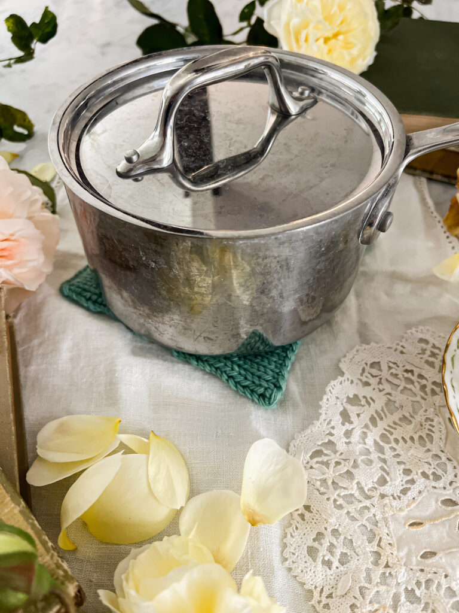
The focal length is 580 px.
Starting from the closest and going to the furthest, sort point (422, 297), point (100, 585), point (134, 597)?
point (134, 597), point (100, 585), point (422, 297)

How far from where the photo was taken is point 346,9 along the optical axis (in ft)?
1.58

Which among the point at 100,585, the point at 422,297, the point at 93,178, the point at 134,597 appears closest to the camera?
the point at 134,597

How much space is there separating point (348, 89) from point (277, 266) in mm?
169

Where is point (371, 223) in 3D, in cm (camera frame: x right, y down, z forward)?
(9, -5, 36)

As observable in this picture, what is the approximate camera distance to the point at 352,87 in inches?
16.3

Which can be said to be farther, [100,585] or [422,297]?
[422,297]

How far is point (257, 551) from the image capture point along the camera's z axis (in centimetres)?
32

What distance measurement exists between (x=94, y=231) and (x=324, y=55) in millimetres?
272

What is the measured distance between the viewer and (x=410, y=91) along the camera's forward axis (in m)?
0.56

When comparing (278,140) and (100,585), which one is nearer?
(100,585)

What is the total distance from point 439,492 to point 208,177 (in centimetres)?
23

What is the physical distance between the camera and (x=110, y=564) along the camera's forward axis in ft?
1.02

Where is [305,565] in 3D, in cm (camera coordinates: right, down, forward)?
(4, 14, 31)

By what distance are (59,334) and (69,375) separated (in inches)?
1.5

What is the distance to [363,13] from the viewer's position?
19.2 inches

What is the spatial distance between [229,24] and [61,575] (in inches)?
29.5

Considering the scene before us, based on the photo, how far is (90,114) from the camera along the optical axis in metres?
0.41

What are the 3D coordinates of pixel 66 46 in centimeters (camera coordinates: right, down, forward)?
(-21, -34, 76)

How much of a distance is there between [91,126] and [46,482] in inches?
9.1

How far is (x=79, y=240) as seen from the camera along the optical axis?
50 cm

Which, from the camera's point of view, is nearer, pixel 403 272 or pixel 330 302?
pixel 330 302

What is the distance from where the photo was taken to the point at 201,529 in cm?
31
